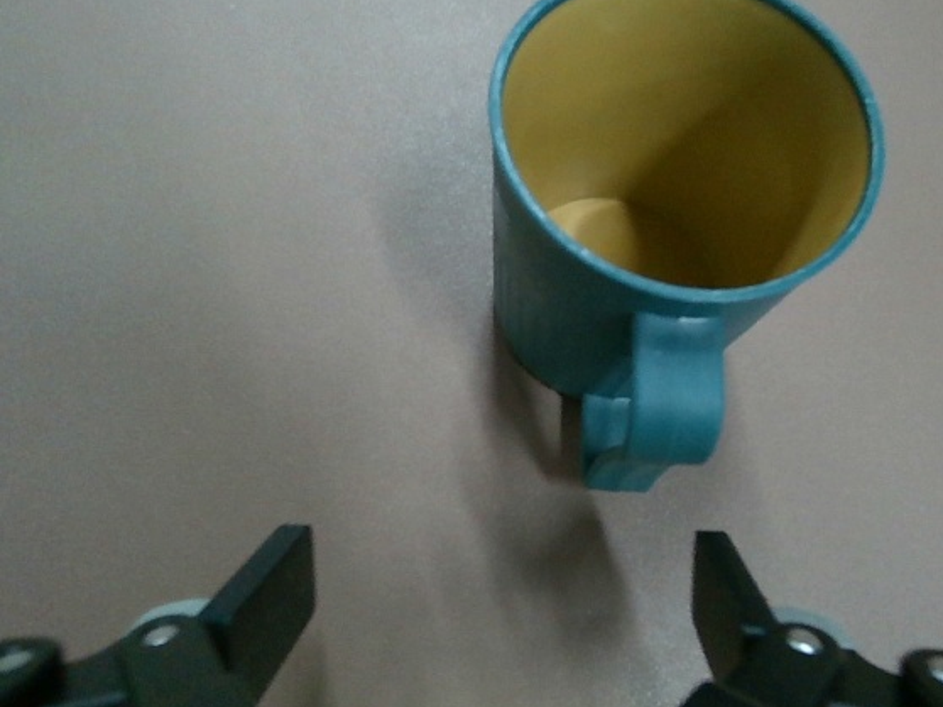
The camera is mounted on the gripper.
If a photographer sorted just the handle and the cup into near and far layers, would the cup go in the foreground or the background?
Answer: the background
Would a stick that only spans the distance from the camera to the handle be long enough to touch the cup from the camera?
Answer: no
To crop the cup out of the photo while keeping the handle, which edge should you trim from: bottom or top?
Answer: top
